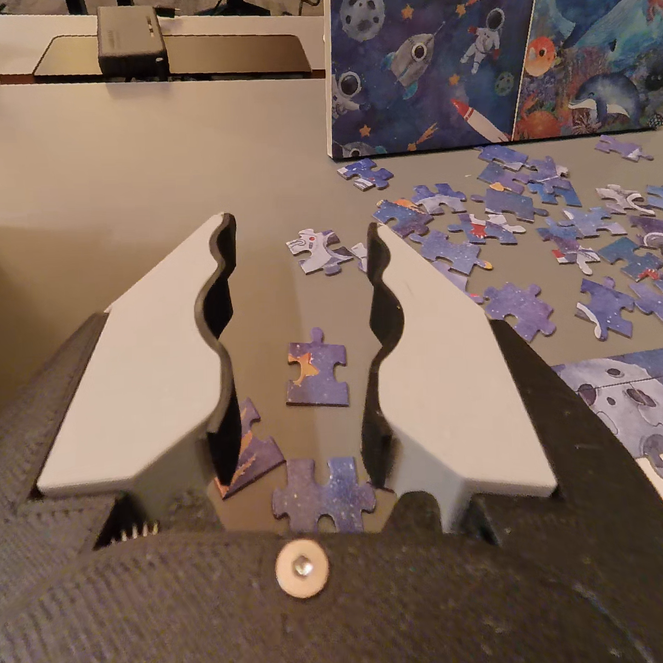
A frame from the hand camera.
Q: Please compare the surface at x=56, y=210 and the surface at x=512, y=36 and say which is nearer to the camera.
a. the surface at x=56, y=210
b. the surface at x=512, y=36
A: a.
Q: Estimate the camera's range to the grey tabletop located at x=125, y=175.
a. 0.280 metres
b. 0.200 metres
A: a.
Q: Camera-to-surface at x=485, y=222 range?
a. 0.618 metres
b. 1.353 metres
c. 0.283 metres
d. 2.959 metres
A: c.
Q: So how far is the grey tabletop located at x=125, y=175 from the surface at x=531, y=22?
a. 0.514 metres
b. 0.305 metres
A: b.
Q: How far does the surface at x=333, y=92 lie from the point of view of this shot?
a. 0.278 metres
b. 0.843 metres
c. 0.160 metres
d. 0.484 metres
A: a.
